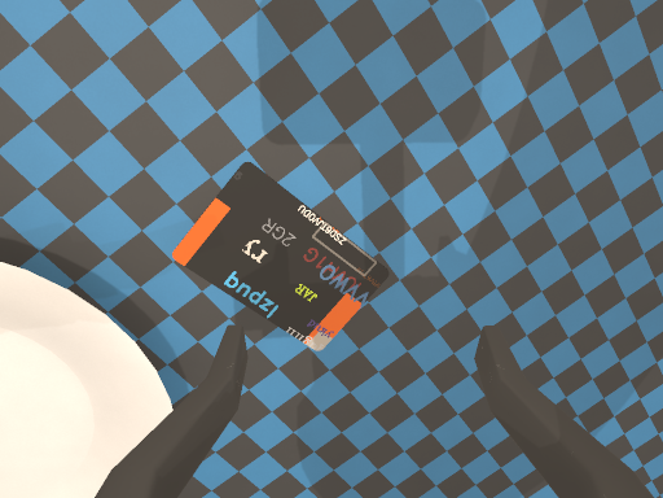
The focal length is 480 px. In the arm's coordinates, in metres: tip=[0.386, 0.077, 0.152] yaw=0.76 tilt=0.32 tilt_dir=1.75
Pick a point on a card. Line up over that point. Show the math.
Card: pixel (280, 258)
Where the gripper would land: (313, 231)
Gap right in the picture ≈ -0.015 m
Gap up in the picture ≈ -0.012 m
Picture right, in the arm's axes = (cos(yaw), sin(yaw)) = (cos(0.76), sin(0.76)) = (0.725, 0.689)
Picture up, in the arm's axes = (-sin(yaw), cos(yaw)) = (-0.689, 0.725)
Move = gap right × picture right + gap up × picture up = -0.015 × (0.725, 0.689) + (-0.012) × (-0.689, 0.725) = (-0.003, -0.019) m
Goal = tip + move = (0.386, 0.077) + (-0.003, -0.019) = (0.383, 0.058) m
Distance to move = √((-0.003)² + (-0.019)²) = 0.019 m
Lined up to begin with (within 0.02 m)? 0.019 < 0.02, so yes
